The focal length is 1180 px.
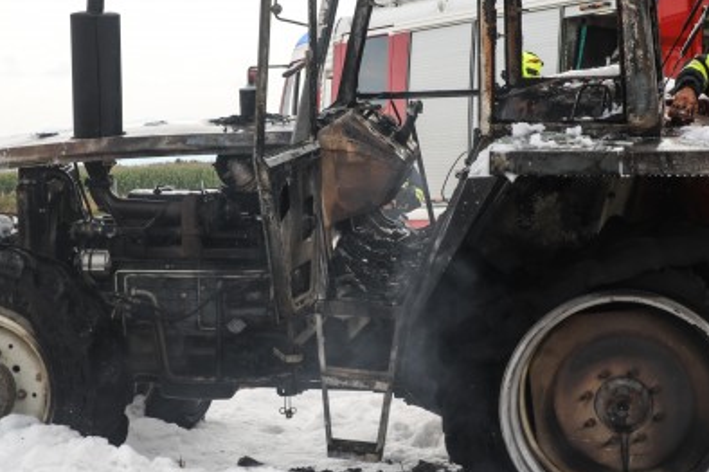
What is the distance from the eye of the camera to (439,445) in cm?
576

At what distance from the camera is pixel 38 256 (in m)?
5.06

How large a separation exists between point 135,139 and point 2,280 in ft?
2.68

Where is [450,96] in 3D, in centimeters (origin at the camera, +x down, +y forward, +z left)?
(-67, 571, -46)

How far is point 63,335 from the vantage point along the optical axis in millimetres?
4932

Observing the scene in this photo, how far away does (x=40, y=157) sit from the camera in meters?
5.25

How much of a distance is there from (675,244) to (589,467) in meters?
0.90

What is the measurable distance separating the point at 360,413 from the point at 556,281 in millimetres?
2257

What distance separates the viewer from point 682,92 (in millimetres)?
4989

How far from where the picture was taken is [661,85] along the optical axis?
4.46 meters

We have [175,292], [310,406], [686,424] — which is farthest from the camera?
[310,406]

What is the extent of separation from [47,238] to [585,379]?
2566 millimetres

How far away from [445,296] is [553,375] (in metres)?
0.50

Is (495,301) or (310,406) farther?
(310,406)

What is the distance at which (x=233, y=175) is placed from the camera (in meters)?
5.23

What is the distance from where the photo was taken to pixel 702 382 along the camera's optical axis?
4.36 m

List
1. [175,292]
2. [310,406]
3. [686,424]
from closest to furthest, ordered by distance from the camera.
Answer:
[686,424]
[175,292]
[310,406]

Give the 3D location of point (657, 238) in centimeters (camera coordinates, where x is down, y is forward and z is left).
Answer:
(1, 423, -108)

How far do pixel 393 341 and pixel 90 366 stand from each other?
4.36 feet

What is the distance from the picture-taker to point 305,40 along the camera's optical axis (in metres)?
4.73

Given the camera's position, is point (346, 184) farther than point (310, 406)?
No

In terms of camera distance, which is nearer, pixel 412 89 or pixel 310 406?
pixel 412 89

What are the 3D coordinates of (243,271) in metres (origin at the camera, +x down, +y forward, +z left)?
(0.15, 5.20, 0.49)
